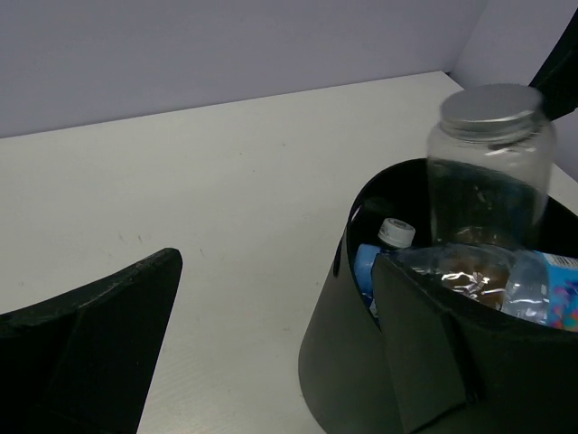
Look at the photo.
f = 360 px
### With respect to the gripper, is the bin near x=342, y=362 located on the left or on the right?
right

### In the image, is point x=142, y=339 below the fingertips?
yes

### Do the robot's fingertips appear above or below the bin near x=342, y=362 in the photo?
above

